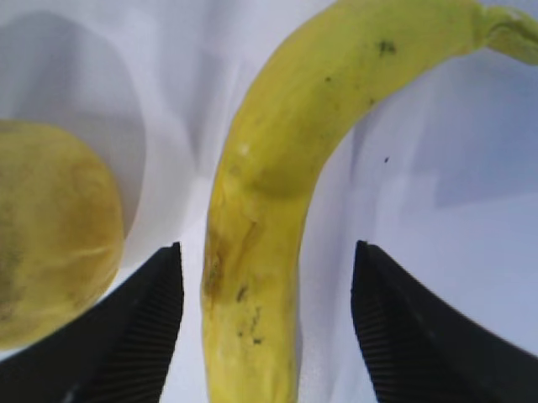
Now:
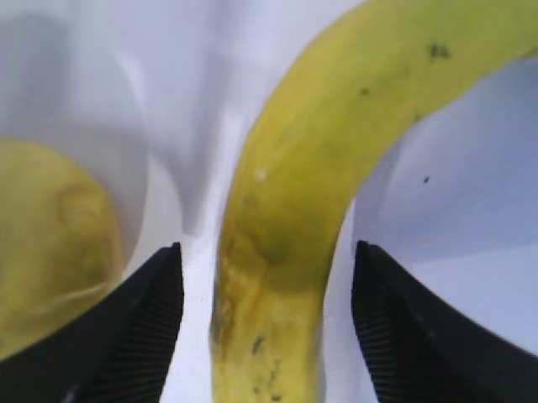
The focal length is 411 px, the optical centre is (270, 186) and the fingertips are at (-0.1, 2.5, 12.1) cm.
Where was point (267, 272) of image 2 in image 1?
[250, 231]
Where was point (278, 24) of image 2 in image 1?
[259, 24]
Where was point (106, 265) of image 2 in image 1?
[110, 229]
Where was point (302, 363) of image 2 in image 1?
[279, 309]
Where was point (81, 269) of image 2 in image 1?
[90, 230]
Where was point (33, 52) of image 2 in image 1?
[42, 47]
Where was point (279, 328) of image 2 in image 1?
[260, 279]
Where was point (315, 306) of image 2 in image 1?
[291, 261]
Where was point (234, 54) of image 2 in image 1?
[221, 50]
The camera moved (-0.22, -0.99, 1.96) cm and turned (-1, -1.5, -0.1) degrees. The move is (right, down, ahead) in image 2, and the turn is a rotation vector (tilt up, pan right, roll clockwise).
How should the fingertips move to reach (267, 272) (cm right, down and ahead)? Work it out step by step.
In image 1: (250, 231)
Lens distortion: small
Corrected for the turn = (250, 231) rotated by (1, 1.5, 0.1) degrees = (261, 224)
Shift in y = 224 − 272 = -48 px
Pixels from centre = 224 − 186 = 38 px
Depth = (focal length × move down − pixels from centre × move ahead) ÷ shift = (411 × (-0.99) − 38 × 1.96) ÷ (-48) = (-406.89 − 74.48) ÷ (-48) = -481.37 ÷ (-48) = 10.0 cm
Right of the camera = (x − centre x) × depth ÷ focal length = (267 − 270) × 10.0 ÷ 411 = -0.1 cm
Down from the camera = (y − centre y) × depth ÷ focal length = (272 − 186) × 10.0 ÷ 411 = 2.1 cm
From the fingertips = (right, down, depth) − fingertips = (-0.1, 2.1, 10.0) − (-0.1, 2.5, 12.1) = (0.0, -0.4, -2.1) cm
Between the fingers? maybe
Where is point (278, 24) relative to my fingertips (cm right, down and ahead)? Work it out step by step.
In image 1: (259, 24)
Lens distortion: small
Corrected for the turn = (259, 24) rotated by (1, 1.5, 0.1) degrees = (270, 16)
Shift in x = 270 − 278 = -8 px, too small to triangulate
Depth by eye ≈ 12.2 cm
Right of the camera = (x − centre x) × depth ÷ focal length = (278 − 270) × 12.2 ÷ 411 = 0.2 cm
Down from the camera = (y − centre y) × depth ÷ focal length = (24 − 186) × 12.2 ÷ 411 = -4.8 cm
From the fingertips = (right, down, depth) − fingertips = (0.2, -4.8, 12.2) − (-0.1, 2.5, 12.1) = (0.3, -7.3, 0.1) cm
Between the fingers? no
